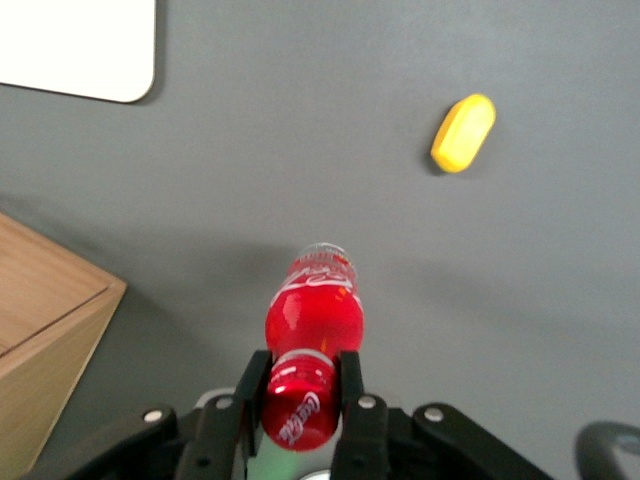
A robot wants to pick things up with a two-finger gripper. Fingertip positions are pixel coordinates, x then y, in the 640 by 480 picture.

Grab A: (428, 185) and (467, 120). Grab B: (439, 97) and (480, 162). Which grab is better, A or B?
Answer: B

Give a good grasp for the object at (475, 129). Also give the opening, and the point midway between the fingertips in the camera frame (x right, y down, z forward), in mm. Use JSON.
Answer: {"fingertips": [[439, 101], [477, 164]], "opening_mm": 81, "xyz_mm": [145, -115, 414]}

